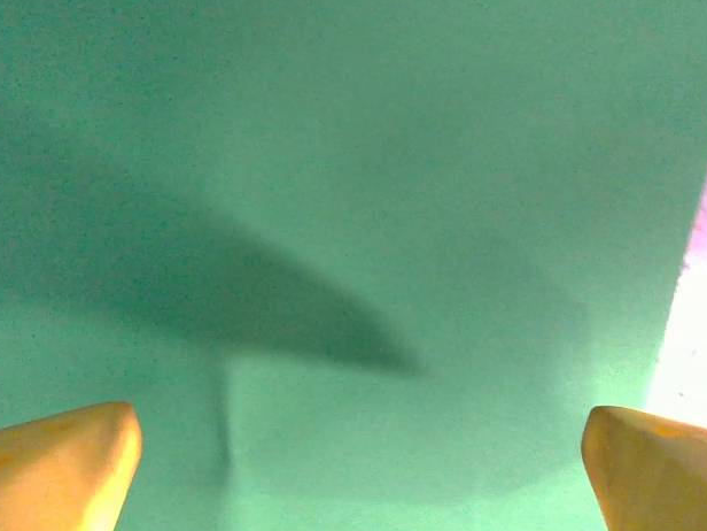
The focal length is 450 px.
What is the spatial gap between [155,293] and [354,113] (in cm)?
6.0

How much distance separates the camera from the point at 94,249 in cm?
10.1

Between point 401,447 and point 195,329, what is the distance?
2.21 inches

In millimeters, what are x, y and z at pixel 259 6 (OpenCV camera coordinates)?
(-18, -51, 87)

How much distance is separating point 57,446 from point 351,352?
0.057 meters

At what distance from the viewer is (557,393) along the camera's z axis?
0.100 meters

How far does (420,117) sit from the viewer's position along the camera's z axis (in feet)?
0.293

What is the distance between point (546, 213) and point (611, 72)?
0.094 ft

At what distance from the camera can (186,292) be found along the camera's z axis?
0.333 feet

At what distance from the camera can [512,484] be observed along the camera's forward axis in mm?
106

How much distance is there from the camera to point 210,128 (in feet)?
0.305

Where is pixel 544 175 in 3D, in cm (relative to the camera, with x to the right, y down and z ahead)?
(3.9, -1.8, 9.0)

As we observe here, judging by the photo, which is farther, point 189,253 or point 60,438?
point 189,253

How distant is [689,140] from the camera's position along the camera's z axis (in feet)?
0.284

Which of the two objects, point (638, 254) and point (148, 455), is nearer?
point (638, 254)

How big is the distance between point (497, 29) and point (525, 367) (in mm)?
70

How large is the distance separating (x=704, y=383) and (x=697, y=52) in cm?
6.8

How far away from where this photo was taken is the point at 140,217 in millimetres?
98

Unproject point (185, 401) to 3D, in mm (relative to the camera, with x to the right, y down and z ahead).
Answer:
(-41, 33, 108)

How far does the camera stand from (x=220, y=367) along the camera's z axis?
0.105m

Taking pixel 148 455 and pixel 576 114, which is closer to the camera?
pixel 576 114
